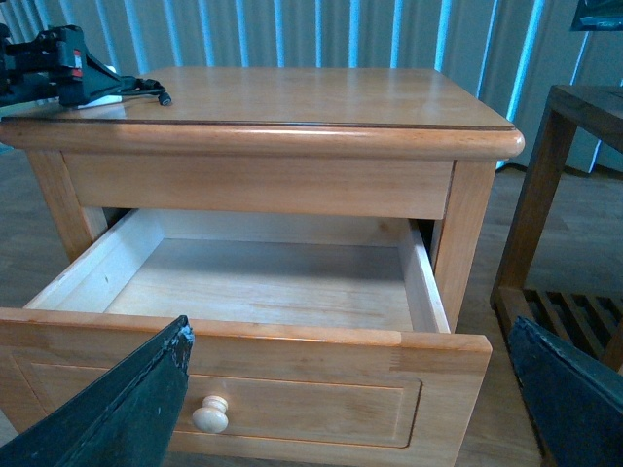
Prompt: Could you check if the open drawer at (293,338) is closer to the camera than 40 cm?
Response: Yes.

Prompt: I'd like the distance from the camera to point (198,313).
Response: 42.2 cm.

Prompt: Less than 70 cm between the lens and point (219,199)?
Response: Yes.

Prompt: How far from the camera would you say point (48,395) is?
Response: 30.0 cm.

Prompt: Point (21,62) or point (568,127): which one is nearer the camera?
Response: Point (21,62).

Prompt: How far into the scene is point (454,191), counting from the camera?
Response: 35.5 cm.

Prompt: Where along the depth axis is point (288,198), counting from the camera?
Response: 37.3 cm.

